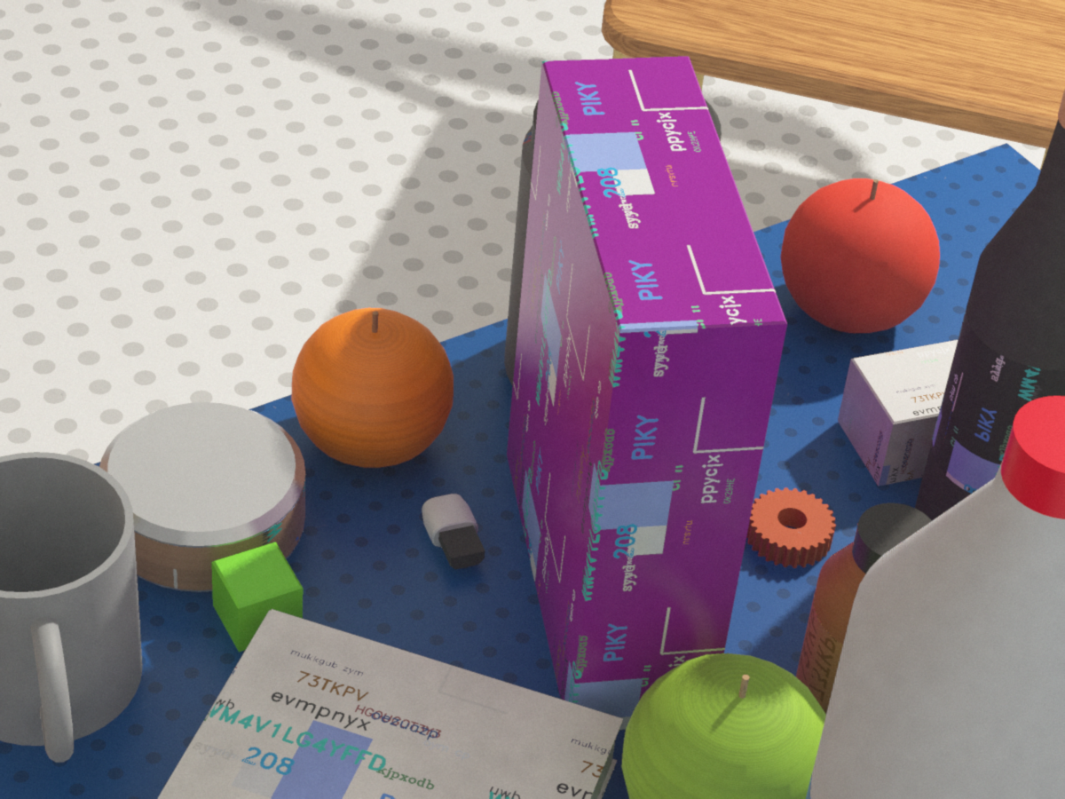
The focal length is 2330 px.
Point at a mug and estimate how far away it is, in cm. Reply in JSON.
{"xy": [71, 621], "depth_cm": 85.4}
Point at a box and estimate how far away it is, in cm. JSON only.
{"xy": [636, 376], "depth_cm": 79.1}
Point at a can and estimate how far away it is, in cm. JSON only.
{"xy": [207, 489], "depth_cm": 95.3}
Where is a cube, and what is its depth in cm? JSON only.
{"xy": [254, 590], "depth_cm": 92.4}
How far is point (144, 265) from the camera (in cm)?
235.8
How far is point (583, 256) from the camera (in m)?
0.831
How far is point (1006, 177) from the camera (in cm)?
121.3
